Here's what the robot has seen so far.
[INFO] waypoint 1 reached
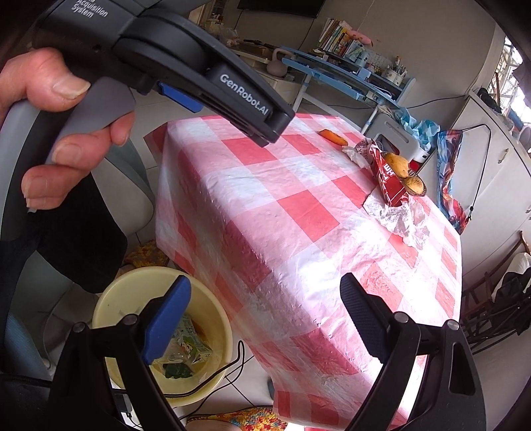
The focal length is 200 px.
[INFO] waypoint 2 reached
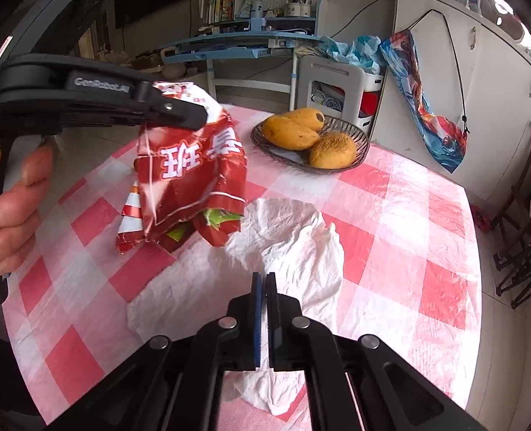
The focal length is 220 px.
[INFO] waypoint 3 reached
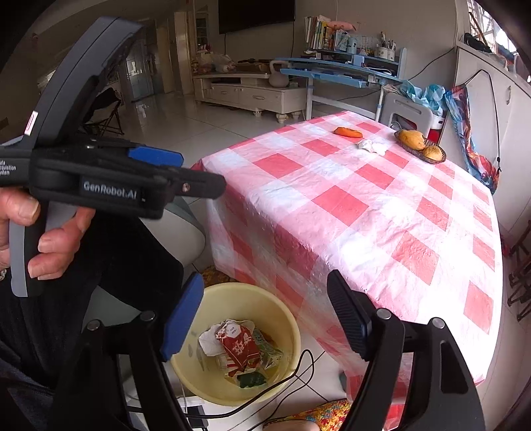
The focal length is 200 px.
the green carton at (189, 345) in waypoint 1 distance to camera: 34.6 cm.
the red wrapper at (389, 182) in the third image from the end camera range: 30.9 cm.
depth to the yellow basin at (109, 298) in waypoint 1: 23.1 cm.
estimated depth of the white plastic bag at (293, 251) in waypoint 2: 15.2 cm.
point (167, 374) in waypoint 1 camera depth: 33.1 cm.
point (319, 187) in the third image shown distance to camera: 25.9 cm.
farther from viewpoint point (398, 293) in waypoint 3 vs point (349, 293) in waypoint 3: Point (398, 293) in waypoint 3.
